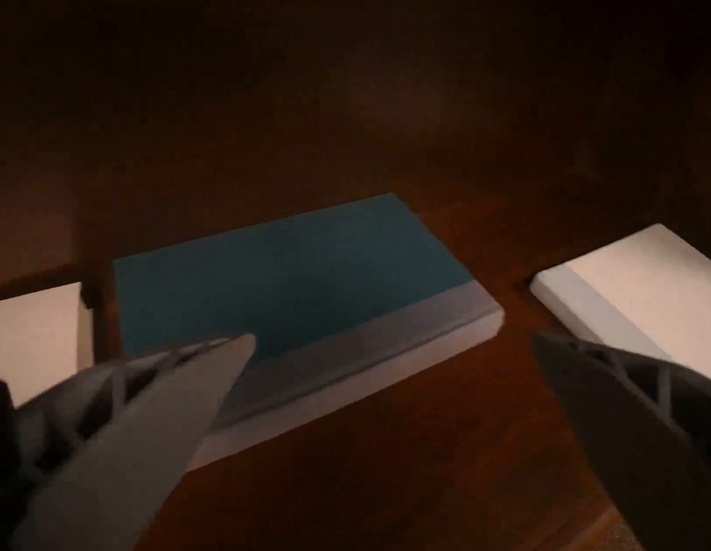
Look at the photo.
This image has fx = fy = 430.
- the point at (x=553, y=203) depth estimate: 45.3 cm
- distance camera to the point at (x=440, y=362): 30.2 cm
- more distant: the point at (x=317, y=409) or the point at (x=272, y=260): the point at (x=272, y=260)
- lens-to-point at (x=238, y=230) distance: 34.1 cm
